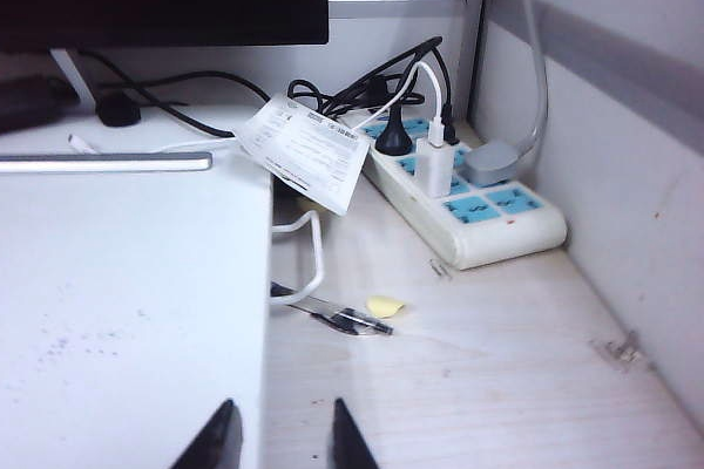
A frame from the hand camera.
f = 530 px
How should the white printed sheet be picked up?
Pinch it lightly by a free edge and lift slowly so it doesn't crease or snag the cables.
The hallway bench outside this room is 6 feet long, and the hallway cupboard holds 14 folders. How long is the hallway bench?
6 feet
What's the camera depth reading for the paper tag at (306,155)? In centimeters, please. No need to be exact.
Around 45 cm.
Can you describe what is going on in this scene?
This is a corner of a desk next to pale partition walls, with a white raised surface on the left and the dark edge of a screen above it. Several plugs and cables run to a white outlet block with blue sockets, and a printed sheet lies nearby. A pen and a small yellow scrap rest on the lower surface, and two dark gripper tips show at the bottom.
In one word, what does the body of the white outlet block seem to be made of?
Plastic
